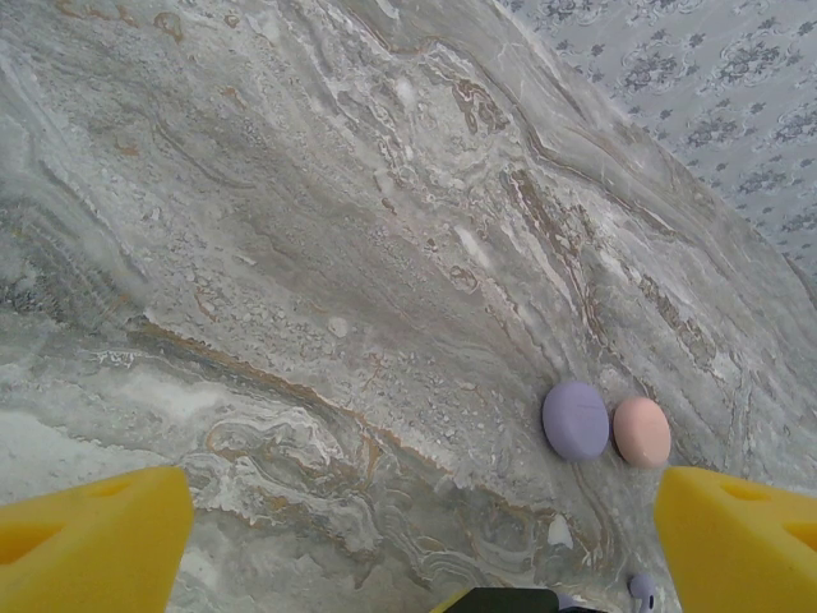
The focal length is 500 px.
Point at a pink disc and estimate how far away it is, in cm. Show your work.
Location: (642, 431)
Opposite edges: (641, 397), (641, 468)
Apparent size = 468 - 397 = 71 px
True size ≈ 4.7 cm
Depth = focal length × true size / apparent size = 500 × 4.7 / 71 = 33.1 cm
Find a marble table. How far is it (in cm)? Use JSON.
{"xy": [255, 190], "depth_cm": 24.3}
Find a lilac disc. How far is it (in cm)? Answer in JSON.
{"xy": [575, 419], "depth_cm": 30.1}
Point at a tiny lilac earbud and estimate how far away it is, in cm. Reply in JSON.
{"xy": [642, 590], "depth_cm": 31.2}
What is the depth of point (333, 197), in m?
0.27
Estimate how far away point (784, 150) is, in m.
0.56
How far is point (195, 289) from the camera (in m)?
0.21
